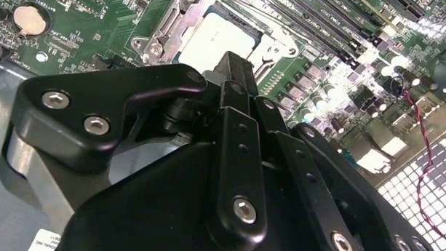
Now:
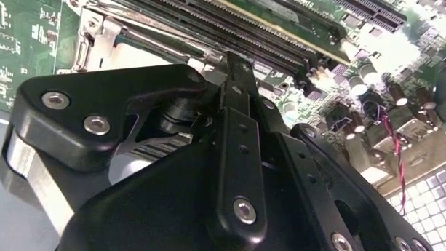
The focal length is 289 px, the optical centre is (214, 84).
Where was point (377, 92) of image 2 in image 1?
[394, 78]
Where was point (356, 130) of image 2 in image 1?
[380, 108]
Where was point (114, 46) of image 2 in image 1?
[203, 16]
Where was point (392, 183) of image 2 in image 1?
[410, 153]
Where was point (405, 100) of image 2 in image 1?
[418, 80]
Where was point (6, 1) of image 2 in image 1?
out of view
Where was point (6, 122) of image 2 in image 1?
hidden
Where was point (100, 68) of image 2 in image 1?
[182, 36]
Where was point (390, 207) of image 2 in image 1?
on the gripper
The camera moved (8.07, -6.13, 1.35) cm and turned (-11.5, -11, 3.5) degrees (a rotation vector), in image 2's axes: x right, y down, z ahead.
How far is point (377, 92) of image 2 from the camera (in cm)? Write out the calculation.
Match in image 1: (394, 78)
Lens distortion: small
Without the rotation = (394, 78) rotated by (11.5, 11, -3.5) degrees = (488, -2)
Shift in x = 488 - 377 = 111 px
Pixels from centre = 488 - 214 = 274 px
Depth = (focal length * move right - pixels from centre * move ahead) / shift = (289 * 8.07 - 274 * 1.35) / 111 = (2332.23 - 369.9) / 111 = 1962.33 / 111 = 17.7 cm
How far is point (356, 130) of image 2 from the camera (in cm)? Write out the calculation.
Match in image 1: (380, 108)
Lens distortion: small
Without the rotation = (380, 108) rotated by (11.5, 11, -3.5) degrees = (465, 35)
Shift in x = 465 - 356 = 109 px
Pixels from centre = 465 - 214 = 251 px
Depth = (focal length * move right - pixels from centre * move ahead) / shift = (289 * 8.07 - 251 * 1.35) / 109 = (2332.23 - 338.85) / 109 = 1993.38 / 109 = 18.3 cm
